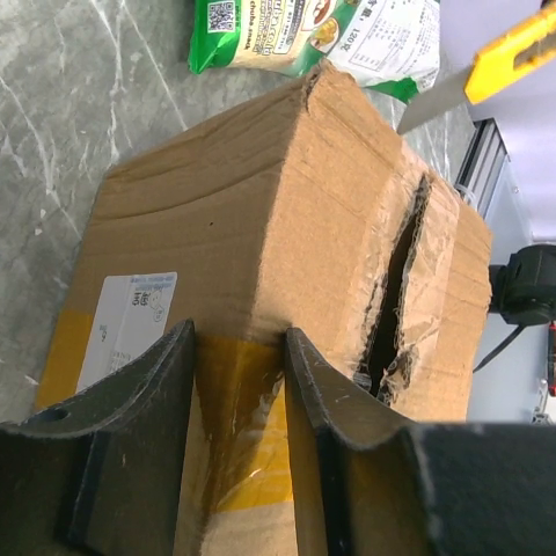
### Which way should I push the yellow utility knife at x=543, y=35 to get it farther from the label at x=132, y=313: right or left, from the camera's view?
Right

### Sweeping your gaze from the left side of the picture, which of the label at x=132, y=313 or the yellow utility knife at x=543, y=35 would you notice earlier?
The label

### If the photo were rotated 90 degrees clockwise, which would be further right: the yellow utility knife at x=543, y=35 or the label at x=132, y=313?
The yellow utility knife

